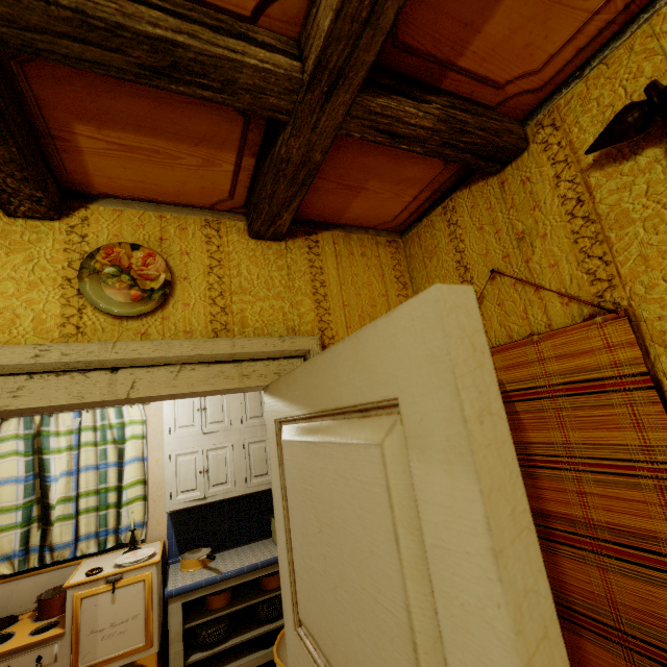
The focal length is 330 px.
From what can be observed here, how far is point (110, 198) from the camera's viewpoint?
1335 mm

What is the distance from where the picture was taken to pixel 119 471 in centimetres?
316

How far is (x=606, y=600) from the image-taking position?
1.02 meters

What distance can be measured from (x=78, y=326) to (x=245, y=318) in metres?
0.58

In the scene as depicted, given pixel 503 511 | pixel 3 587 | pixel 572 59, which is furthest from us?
pixel 3 587

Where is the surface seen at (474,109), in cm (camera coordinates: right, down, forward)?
(48, -76, 114)

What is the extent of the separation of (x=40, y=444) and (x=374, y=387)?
3.64 metres

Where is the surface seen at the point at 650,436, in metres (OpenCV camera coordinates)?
(0.87, 0.28, 0.91)

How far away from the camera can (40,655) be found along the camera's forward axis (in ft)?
7.39

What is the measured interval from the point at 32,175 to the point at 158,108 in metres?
0.44

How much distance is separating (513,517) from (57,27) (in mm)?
1194

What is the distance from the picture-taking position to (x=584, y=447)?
1061mm

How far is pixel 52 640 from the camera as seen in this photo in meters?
2.31

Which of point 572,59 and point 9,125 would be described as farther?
point 572,59

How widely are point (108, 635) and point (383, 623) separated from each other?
299cm

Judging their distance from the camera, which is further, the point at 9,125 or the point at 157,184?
the point at 157,184

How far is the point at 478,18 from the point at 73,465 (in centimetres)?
409

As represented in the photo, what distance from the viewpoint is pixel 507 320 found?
1328 millimetres

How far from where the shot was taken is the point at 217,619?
2.95m

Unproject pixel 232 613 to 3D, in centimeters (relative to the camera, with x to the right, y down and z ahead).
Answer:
(-96, 267, 318)

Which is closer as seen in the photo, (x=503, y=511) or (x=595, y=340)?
(x=503, y=511)

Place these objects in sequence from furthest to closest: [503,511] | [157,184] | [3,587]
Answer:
[3,587] → [157,184] → [503,511]

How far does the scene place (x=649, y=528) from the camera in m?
0.92
